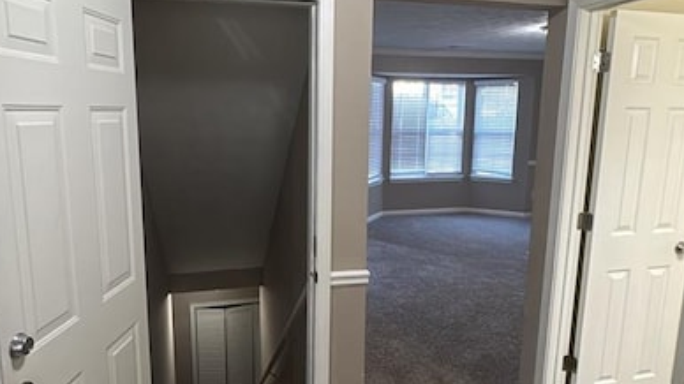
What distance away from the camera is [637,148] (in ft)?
7.49

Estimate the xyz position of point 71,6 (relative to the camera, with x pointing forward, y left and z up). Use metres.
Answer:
(1.30, 0.77, 0.53)

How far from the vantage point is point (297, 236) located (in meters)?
3.39

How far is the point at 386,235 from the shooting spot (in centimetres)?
630

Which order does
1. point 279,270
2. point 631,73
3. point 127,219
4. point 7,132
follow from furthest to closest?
point 279,270, point 631,73, point 127,219, point 7,132

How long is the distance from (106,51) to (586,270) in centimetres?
226

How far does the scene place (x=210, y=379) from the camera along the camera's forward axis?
4430 mm

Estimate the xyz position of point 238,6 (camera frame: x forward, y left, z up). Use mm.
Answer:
(2468, 553, 983)

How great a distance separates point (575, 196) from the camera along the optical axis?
2274 mm

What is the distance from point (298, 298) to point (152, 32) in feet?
6.55

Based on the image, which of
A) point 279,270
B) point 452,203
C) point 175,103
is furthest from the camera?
point 452,203

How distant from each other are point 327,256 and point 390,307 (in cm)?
208

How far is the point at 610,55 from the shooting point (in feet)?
7.06

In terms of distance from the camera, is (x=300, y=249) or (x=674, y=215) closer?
(x=674, y=215)

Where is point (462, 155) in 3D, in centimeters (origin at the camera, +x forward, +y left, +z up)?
(766, -189, 57)

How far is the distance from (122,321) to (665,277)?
253 centimetres

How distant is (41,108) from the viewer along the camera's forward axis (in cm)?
119

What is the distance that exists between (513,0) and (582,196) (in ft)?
3.11

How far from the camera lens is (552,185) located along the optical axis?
232cm

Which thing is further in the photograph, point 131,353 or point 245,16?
point 245,16

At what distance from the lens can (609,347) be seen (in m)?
2.45

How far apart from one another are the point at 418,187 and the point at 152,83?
211 inches

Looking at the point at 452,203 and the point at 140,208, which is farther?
the point at 452,203
